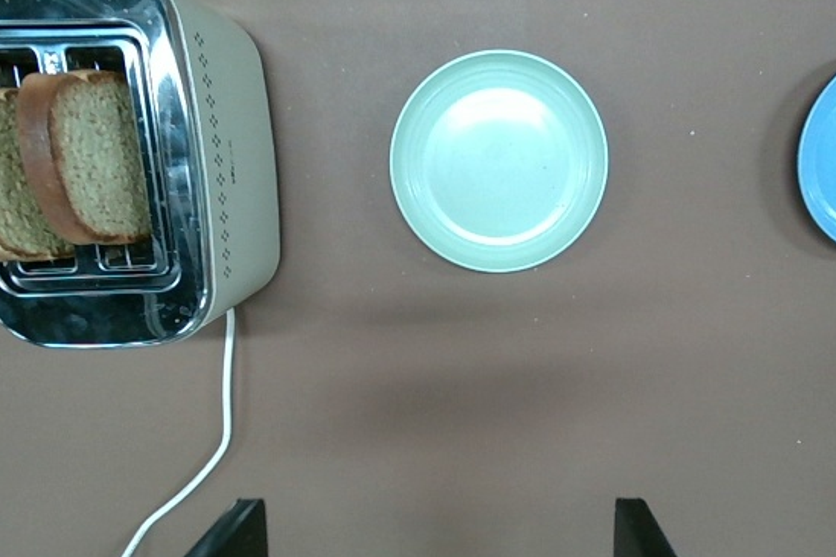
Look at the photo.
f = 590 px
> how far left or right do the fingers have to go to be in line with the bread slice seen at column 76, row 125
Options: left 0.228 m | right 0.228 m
left 0.228 m
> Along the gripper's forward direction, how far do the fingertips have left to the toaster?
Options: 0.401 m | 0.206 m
0.206 m
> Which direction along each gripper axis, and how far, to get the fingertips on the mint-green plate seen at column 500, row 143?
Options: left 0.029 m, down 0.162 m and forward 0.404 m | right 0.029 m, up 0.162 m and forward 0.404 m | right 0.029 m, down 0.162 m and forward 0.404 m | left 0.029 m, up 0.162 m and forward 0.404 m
right 0.029 m, up 0.162 m and forward 0.404 m
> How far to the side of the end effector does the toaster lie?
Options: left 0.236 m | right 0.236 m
left 0.236 m
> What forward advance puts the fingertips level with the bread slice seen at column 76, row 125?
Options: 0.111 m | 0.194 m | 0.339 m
0.194 m
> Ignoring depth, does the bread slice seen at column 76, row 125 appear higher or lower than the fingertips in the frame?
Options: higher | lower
higher
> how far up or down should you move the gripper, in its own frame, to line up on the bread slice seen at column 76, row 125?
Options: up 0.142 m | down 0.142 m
up 0.142 m
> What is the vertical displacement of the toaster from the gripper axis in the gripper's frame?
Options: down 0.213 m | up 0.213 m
up 0.213 m
